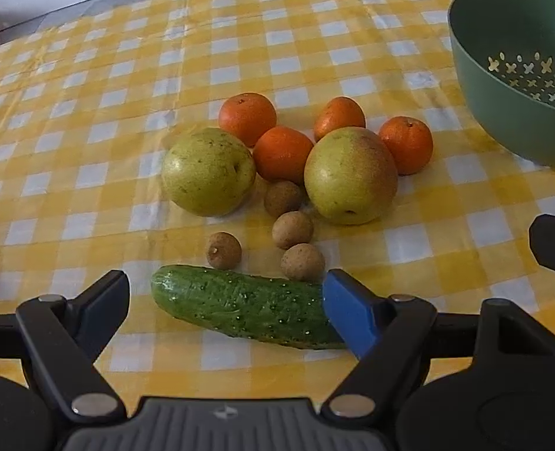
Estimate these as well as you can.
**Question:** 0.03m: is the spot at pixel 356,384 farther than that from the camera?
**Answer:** Yes.

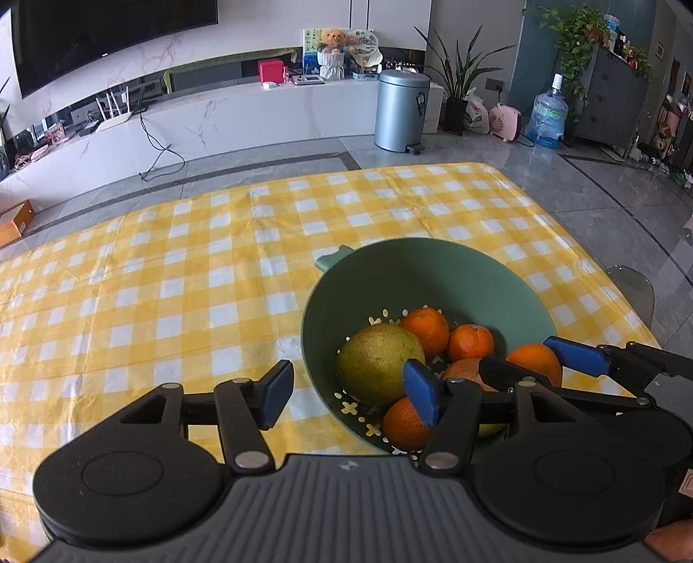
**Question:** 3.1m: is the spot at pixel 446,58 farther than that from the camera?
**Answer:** No.

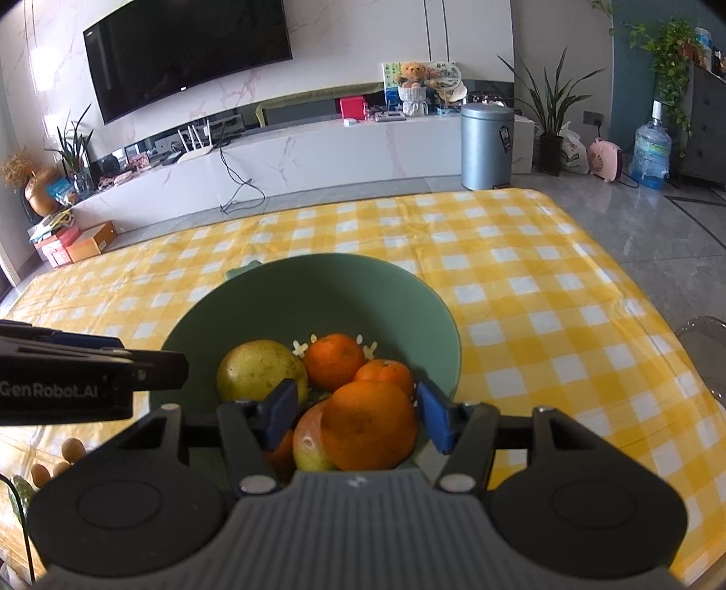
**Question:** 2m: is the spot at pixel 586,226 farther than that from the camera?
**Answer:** No.

